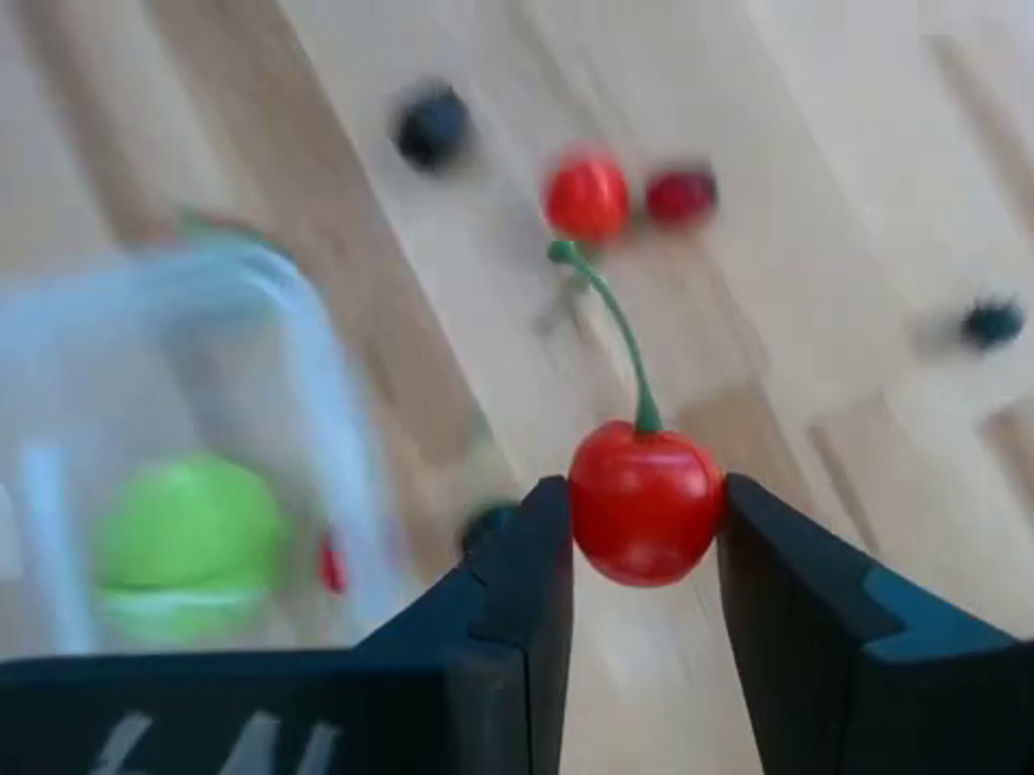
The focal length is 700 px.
The width across the red berry at <681, 196> works out to 2 cm.
The distance between the lens and the dark berry at <431, 128> is 21 cm.
The depth of the red cherry at <589, 192> is 21 cm.
